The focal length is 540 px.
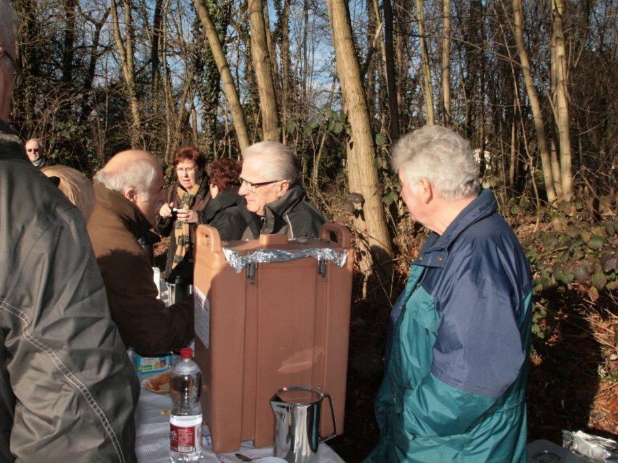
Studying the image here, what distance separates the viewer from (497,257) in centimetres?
152

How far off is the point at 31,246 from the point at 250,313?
2.27 feet

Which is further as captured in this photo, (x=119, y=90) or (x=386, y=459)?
(x=119, y=90)

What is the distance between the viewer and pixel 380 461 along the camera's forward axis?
185cm

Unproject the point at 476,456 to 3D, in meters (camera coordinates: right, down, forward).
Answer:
(0.49, 0.66, 1.57)

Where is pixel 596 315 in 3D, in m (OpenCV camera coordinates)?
(2.34, 0.69, 4.42)

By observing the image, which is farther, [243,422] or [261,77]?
[261,77]

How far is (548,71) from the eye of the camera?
9689 mm

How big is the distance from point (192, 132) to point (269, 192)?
897cm

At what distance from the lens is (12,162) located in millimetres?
957

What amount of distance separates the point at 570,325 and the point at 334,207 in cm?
227

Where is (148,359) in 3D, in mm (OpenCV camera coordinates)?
(-612, 491, 2027)

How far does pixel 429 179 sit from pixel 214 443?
1025 mm

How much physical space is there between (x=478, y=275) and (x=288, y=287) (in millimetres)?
527

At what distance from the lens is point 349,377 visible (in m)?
4.55

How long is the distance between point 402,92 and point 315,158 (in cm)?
610

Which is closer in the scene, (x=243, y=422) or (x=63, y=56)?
(x=243, y=422)

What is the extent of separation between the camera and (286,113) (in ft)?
27.0

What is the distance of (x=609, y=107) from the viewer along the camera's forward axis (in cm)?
923

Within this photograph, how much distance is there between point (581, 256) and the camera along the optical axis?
3569 millimetres

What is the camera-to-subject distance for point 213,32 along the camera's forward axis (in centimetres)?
664

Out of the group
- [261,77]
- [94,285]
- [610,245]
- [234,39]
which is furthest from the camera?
[234,39]

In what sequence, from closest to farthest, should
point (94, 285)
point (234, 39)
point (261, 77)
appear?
point (94, 285) < point (261, 77) < point (234, 39)
